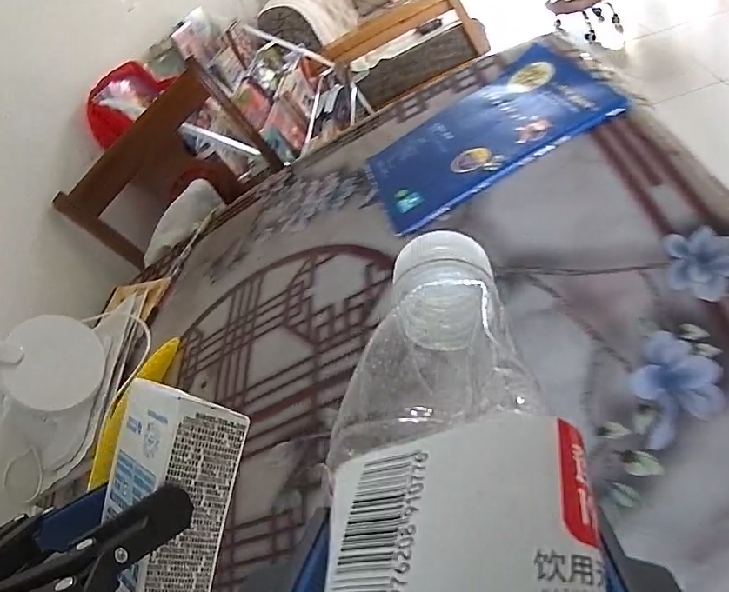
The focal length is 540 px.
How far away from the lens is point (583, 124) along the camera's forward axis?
450mm

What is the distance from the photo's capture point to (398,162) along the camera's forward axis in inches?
22.71

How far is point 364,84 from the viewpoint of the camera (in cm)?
203.9

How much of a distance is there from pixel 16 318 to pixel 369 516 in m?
0.906

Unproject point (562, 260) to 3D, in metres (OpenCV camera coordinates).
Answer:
(0.141, -0.028, 0.369)

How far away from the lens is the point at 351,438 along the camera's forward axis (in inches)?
4.51

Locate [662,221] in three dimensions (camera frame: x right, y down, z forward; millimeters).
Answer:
(208, -60, 337)

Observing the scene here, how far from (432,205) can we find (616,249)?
0.188m

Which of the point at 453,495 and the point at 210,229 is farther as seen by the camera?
the point at 210,229

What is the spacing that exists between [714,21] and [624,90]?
2.094m

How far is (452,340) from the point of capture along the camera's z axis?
128mm

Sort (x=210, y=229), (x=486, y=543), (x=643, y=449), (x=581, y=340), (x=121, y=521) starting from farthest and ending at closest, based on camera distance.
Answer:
(x=210, y=229)
(x=581, y=340)
(x=643, y=449)
(x=121, y=521)
(x=486, y=543)

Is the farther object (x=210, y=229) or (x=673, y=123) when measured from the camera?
(x=673, y=123)

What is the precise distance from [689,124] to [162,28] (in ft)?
5.753

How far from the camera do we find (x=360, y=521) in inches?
3.67

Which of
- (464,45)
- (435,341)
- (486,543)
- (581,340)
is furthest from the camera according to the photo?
(464,45)

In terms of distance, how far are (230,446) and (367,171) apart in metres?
0.473

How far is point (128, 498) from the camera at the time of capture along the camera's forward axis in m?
0.200

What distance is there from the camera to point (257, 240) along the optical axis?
685 millimetres

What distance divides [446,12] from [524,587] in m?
2.302

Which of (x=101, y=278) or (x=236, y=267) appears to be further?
(x=101, y=278)

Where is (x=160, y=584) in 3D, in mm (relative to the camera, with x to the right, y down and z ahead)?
(-87, 110, 181)

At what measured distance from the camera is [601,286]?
33.3 cm
